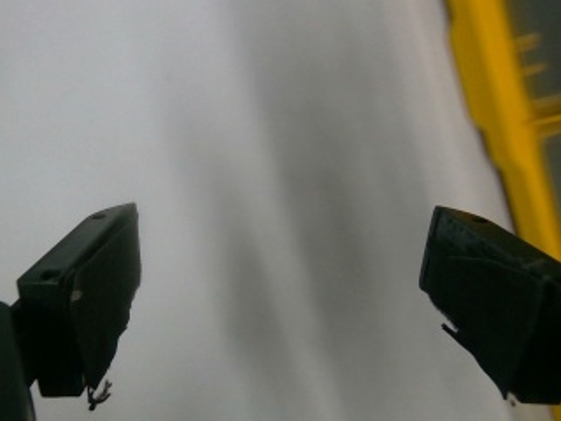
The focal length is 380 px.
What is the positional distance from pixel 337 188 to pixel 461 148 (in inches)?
3.07

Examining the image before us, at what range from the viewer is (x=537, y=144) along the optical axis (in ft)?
0.683

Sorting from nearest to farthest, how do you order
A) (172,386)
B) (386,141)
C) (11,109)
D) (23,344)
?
(23,344), (11,109), (172,386), (386,141)

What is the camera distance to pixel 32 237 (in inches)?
6.89

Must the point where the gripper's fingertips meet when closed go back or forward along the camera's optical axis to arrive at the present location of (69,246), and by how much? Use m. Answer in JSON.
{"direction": "back", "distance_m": 0.042}

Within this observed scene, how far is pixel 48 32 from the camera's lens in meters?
0.173

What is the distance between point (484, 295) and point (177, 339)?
0.155 meters

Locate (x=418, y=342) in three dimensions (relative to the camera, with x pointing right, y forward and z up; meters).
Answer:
(0.078, 0.226, -0.076)

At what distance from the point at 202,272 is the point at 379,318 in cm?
10.2

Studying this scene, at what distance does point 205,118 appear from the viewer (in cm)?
19.3

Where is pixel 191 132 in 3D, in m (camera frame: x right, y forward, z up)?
(-0.045, 0.191, 0.040)

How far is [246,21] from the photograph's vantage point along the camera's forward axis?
19.6 centimetres

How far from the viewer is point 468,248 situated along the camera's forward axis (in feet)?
0.281

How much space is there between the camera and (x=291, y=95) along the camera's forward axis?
0.203 metres

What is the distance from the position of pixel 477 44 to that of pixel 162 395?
0.244 m

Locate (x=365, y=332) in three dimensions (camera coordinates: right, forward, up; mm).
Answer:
(47, 218, -68)

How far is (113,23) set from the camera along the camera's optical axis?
0.591 feet

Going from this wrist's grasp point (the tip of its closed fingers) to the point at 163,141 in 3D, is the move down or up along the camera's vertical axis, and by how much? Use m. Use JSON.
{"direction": "up", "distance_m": 0.042}

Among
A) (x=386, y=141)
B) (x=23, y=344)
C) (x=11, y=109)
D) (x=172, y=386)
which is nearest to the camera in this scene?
(x=23, y=344)

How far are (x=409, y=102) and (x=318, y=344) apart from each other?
14.3 centimetres

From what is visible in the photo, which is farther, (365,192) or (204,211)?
(365,192)

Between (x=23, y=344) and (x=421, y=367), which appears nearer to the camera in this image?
(x=23, y=344)

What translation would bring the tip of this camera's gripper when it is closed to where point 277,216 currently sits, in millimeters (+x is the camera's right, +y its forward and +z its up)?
(1, 91, 3)

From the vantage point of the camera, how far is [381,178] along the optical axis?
0.217 meters

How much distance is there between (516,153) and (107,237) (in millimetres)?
208

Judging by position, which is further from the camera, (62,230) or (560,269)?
(62,230)

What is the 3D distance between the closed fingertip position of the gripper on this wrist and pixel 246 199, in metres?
0.089
